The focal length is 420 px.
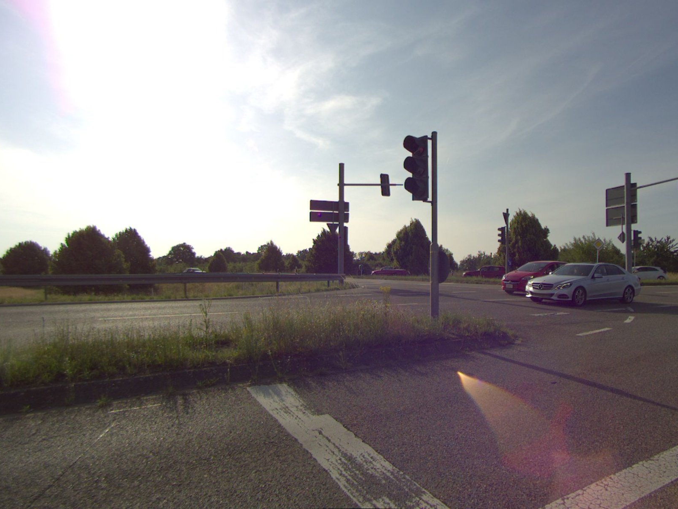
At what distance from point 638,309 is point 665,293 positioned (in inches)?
289

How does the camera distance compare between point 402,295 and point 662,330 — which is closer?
point 662,330

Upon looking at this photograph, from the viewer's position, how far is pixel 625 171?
2775 cm

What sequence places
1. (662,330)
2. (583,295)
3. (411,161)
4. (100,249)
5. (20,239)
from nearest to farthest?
(411,161), (662,330), (583,295), (100,249), (20,239)

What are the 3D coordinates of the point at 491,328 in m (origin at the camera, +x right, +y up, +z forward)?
(2.82, -1.31, 7.52)

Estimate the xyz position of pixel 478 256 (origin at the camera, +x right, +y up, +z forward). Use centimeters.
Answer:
(2408, -33, 7076)

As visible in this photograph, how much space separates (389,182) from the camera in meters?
27.0

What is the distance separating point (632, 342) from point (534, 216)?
140ft

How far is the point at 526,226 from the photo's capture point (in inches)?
1788

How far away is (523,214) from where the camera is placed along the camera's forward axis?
46.0 m

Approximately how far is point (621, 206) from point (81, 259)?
1710 inches

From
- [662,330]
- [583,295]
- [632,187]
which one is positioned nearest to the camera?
[662,330]

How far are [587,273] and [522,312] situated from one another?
503 cm

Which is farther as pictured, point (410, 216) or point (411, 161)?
point (410, 216)

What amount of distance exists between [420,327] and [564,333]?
130 inches

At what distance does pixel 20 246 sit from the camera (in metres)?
73.1

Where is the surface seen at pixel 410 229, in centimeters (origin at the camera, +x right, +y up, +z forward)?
(972, 318, 5567)

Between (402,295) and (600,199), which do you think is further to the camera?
(600,199)

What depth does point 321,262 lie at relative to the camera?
64294 millimetres

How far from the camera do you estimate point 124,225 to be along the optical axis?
187 feet

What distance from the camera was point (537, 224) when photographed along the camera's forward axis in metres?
45.8

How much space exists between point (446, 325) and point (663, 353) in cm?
345

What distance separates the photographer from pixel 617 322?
31.3 ft
